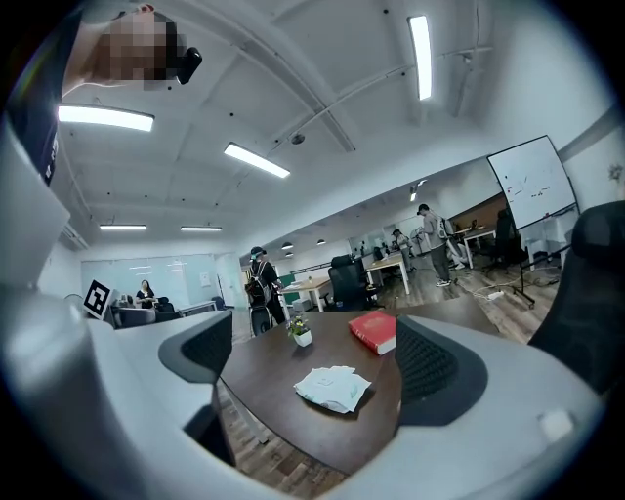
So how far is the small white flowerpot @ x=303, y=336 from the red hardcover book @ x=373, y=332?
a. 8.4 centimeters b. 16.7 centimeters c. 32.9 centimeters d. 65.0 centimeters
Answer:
c
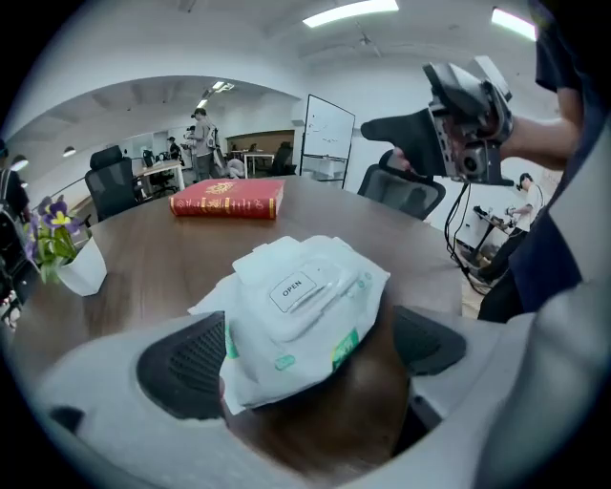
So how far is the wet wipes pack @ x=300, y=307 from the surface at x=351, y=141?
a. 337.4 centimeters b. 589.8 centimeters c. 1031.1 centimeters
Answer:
a
